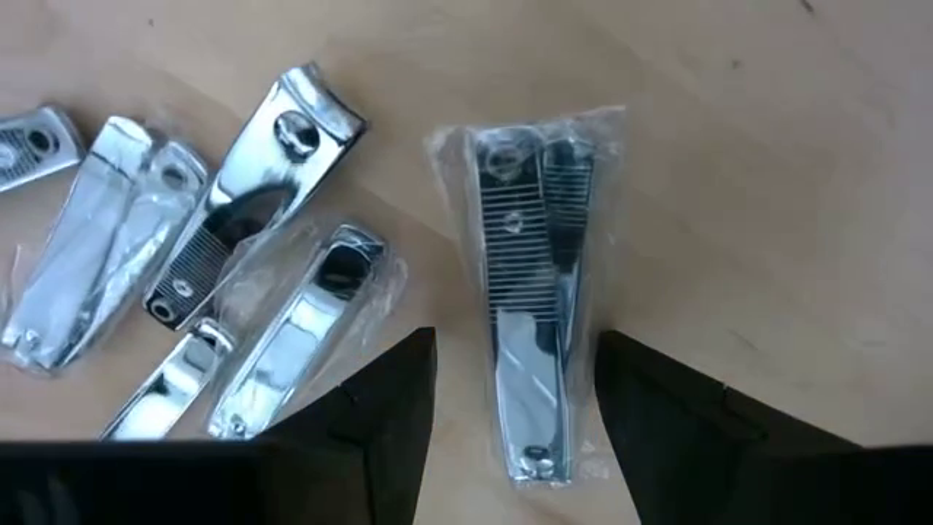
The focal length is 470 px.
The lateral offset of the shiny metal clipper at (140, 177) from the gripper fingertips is 3 inches left.
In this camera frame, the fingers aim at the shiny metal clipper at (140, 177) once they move up.
